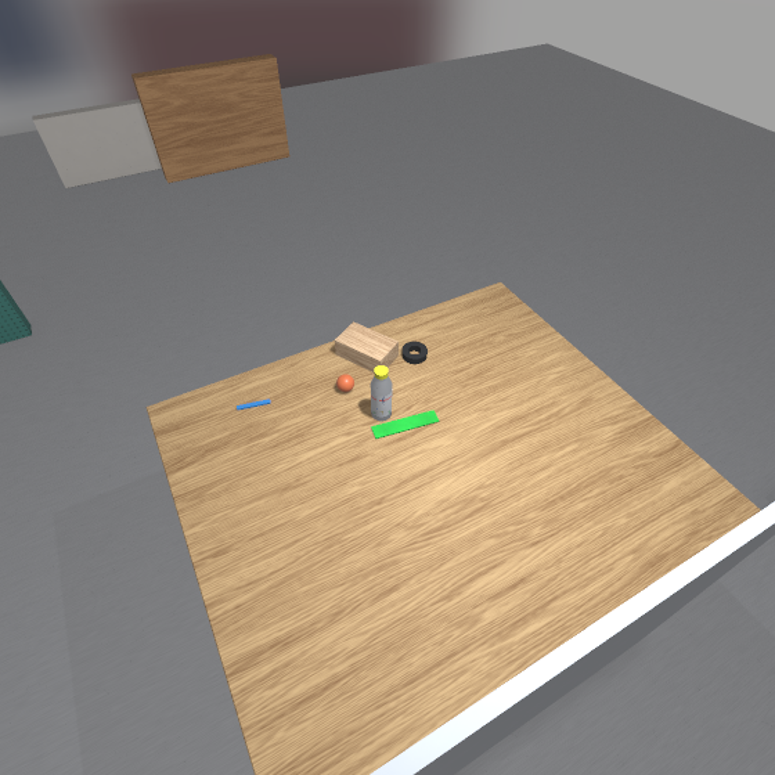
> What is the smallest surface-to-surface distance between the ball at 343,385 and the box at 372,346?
Roughly 6.0 cm.
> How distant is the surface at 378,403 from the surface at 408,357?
Roughly 20.4 cm.
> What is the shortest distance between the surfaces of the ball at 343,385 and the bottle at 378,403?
Roughly 6.8 cm.
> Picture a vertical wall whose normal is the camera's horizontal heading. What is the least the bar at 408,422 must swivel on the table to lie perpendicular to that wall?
Roughly 71 deg.
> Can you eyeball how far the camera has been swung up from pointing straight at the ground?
Roughly 42 deg.
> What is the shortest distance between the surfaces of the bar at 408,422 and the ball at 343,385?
Roughly 11.1 cm.
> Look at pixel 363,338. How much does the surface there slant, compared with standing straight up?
Roughly 90 deg.
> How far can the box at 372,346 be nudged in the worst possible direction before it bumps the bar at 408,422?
Roughly 14.4 cm.
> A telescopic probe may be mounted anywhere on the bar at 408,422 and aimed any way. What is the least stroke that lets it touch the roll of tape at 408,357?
Roughly 15.5 cm.
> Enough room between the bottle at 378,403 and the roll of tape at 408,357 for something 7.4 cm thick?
Yes.
